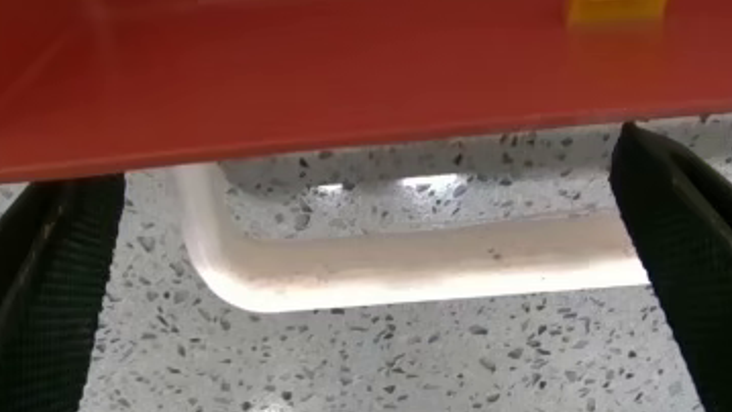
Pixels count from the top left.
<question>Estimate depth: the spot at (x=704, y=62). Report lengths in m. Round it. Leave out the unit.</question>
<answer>0.09</answer>
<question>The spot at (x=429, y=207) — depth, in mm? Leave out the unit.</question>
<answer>163</answer>
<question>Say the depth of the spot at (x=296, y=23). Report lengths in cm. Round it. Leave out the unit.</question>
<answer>12</answer>
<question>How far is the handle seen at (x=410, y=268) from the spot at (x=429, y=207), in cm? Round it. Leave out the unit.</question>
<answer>3</answer>
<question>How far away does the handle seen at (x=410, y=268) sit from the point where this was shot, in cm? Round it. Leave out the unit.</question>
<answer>13</answer>
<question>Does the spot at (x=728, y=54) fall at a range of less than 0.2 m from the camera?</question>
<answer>yes</answer>
